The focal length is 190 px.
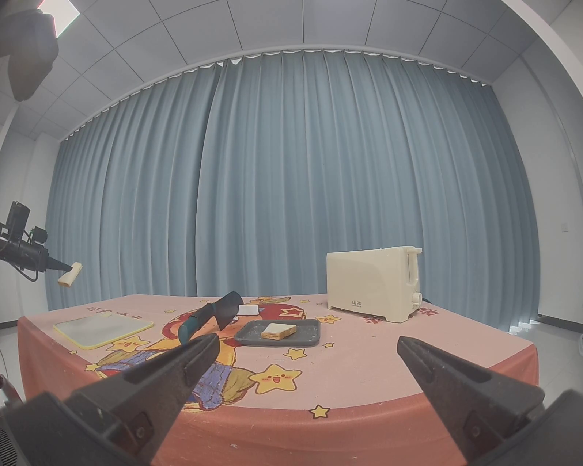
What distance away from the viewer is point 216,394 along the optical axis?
0.170m

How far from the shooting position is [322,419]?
12.7 cm

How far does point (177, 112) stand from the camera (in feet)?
4.916

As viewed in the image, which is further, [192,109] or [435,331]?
[192,109]

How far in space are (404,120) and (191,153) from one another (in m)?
1.726

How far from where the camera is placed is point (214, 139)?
1.373 metres

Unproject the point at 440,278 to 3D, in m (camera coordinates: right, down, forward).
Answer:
(1.086, 0.323, 1.120)

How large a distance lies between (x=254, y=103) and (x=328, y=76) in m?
0.692

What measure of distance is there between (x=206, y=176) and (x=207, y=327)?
3.981 feet

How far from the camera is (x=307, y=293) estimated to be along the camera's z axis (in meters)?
1.194

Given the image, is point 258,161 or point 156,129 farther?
point 156,129

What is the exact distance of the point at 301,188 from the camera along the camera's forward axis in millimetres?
1285

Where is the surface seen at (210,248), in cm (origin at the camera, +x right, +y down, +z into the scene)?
(-56.9, 10.2, 129.2)

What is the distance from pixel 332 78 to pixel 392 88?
54.6 cm

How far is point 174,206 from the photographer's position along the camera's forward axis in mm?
1345

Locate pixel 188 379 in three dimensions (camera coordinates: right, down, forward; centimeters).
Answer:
(-4.9, 6.6, 6.8)

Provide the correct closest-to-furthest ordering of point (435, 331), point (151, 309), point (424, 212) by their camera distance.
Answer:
point (435, 331), point (151, 309), point (424, 212)

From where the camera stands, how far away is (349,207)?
124.4 centimetres

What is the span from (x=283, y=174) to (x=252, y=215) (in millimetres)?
355

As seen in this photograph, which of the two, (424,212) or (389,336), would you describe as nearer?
(389,336)

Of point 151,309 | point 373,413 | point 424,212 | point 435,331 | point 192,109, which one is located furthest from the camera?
point 192,109

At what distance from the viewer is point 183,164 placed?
1385mm

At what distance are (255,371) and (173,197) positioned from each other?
4.929 feet
